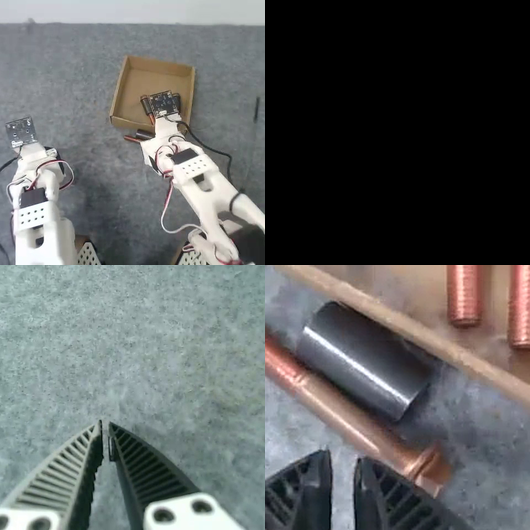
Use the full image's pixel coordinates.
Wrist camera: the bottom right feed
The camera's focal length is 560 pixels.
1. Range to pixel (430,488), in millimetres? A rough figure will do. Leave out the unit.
147
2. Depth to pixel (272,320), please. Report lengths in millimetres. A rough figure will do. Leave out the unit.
162
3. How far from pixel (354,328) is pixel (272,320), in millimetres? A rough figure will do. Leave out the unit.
29
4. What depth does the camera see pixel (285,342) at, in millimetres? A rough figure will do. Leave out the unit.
161
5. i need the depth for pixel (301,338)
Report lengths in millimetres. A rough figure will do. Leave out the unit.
150
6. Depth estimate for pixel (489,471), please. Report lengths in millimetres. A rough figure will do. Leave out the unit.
152
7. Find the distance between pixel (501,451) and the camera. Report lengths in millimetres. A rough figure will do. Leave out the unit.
153
